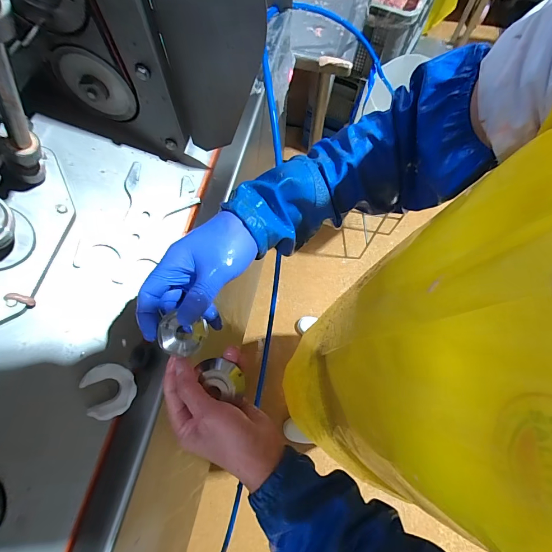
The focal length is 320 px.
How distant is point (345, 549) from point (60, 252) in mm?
462

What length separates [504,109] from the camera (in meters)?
0.246

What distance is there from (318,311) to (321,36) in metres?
1.000

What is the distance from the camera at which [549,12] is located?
0.721ft

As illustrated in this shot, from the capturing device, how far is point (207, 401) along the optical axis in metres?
0.311

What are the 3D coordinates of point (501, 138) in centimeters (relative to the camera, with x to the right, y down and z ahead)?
(18.3, -11.2, 26.3)

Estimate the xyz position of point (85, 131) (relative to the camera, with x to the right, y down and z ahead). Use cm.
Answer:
(-28.3, -21.5, 48.1)

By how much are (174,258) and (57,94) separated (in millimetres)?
361

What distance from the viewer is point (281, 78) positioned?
0.716 m

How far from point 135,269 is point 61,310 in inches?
4.17

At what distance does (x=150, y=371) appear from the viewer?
0.446 m

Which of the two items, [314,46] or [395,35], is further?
[395,35]

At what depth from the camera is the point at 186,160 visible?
55.2 cm

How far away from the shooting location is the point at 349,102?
55.55 inches

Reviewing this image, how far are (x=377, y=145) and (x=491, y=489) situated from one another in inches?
12.42

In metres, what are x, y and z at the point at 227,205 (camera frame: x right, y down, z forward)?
(-0.050, -0.073, 0.331)

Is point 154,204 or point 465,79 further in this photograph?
point 154,204

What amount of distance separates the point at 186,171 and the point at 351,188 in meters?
0.305

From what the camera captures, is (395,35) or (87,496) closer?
(87,496)

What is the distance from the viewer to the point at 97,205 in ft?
1.538

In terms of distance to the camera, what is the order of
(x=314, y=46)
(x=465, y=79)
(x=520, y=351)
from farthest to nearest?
1. (x=314, y=46)
2. (x=465, y=79)
3. (x=520, y=351)

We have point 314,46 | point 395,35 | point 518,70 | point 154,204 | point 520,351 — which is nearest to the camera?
point 520,351

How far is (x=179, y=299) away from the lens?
0.347 metres
